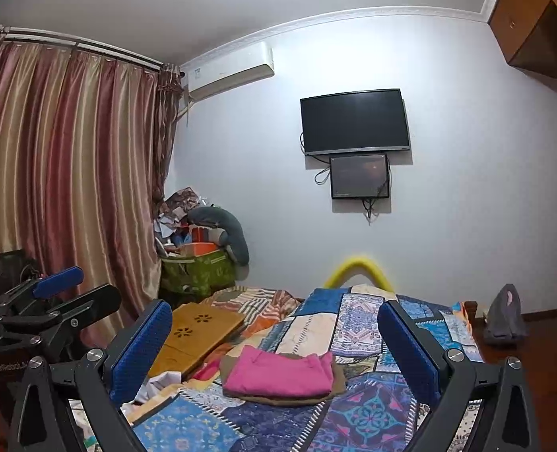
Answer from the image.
<question>Is the distance from the camera to pixel (214, 159) smaller than the distance from the camera to the folded brown garment? (Y/N)</question>
<answer>N</answer>
<question>Check whether the distance from the camera to the wooden lap tray exceeds 400 millimeters. (Y/N)</question>
<answer>Y</answer>
<question>Where in the image can you see the patchwork bedspread?</question>
<answer>(364, 413)</answer>
<question>Need to know the nearer one: pixel (320, 416) or pixel (361, 181).</question>
<answer>pixel (320, 416)</answer>
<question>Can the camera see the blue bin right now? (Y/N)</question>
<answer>N</answer>
